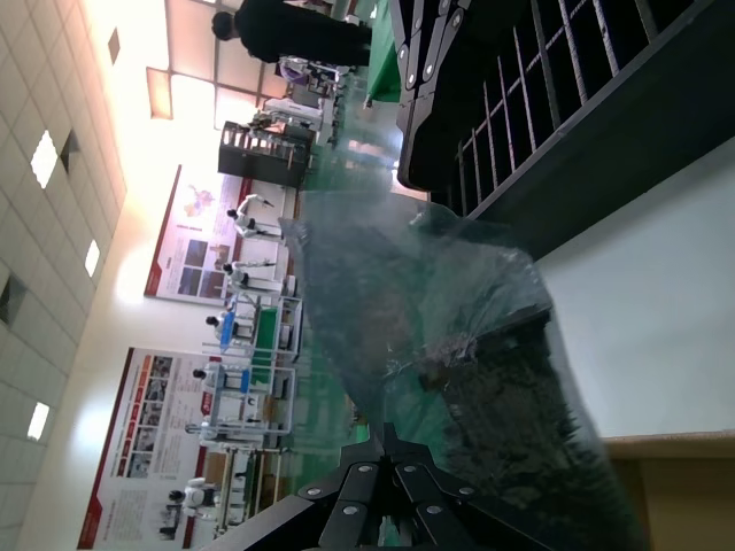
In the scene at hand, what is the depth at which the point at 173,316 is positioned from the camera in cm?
702.8

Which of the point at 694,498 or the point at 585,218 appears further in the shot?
the point at 585,218

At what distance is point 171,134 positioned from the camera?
7.861 m

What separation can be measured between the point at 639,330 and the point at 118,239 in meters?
8.140

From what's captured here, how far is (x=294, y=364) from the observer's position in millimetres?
5817

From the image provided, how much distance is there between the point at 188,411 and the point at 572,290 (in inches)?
268.96

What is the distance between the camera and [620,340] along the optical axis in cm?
36.7

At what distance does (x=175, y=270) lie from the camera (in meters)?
7.205

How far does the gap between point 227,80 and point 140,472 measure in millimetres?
6148

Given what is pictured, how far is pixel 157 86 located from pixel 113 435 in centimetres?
548.6

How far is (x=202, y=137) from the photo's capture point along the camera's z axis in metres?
7.999

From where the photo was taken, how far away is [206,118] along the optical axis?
795.2 cm

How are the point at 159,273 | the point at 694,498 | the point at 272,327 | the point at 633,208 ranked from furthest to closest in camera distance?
the point at 159,273 > the point at 272,327 > the point at 633,208 > the point at 694,498

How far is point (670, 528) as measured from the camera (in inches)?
11.70

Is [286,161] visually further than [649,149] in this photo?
Yes

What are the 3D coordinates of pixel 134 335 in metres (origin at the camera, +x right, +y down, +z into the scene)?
(-3.507, 0.955, 6.846)

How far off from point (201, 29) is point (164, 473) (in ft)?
21.027

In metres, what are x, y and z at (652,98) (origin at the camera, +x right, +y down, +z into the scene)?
(0.178, -0.108, 0.275)

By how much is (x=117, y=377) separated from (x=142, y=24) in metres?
5.158

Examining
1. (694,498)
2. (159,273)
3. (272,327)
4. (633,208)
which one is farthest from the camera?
(159,273)

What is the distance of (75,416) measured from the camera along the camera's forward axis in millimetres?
6270

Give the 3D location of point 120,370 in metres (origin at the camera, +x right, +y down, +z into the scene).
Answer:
(-3.603, 1.429, 6.595)

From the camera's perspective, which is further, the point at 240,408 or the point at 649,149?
the point at 240,408
